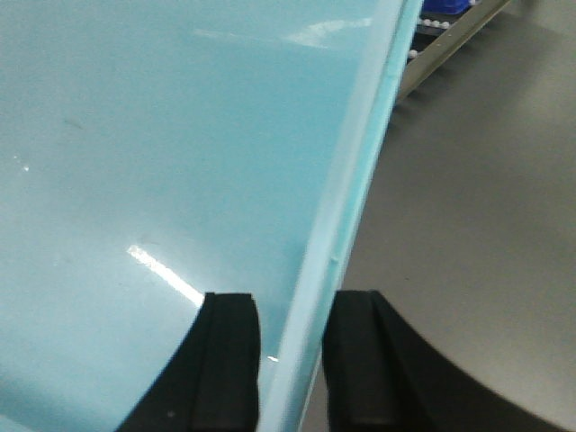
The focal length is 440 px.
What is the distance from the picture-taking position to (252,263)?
199 millimetres

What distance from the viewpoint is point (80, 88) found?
22.4 centimetres

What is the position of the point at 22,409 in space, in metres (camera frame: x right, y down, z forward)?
(-0.108, 0.086, 0.183)

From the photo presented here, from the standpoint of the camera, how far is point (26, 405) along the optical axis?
0.600 ft

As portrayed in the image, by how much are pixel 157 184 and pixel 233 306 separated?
0.124 m

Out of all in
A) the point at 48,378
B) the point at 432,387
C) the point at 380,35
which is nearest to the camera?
the point at 432,387

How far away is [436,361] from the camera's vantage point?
8.1cm

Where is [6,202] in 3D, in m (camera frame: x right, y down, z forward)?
(-0.138, 0.001, 0.219)

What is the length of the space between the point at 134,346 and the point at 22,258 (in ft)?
0.232

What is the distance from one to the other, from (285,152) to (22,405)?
0.508 ft

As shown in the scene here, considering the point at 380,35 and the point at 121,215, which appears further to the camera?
the point at 121,215

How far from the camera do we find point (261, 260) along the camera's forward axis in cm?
19.9

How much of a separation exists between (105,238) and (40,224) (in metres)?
0.035

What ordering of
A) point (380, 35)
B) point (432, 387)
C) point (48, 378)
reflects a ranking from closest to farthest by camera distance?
1. point (432, 387)
2. point (380, 35)
3. point (48, 378)

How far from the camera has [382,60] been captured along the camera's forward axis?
13.7 centimetres

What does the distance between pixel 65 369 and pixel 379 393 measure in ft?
0.526

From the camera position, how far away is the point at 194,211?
0.204 m

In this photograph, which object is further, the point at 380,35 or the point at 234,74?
the point at 234,74

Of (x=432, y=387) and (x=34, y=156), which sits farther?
(x=34, y=156)

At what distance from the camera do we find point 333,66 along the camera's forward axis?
207mm

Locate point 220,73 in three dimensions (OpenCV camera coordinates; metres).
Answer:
(-0.032, -0.062, 0.215)

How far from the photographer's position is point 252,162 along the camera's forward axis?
209mm

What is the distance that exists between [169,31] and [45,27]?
0.070 m
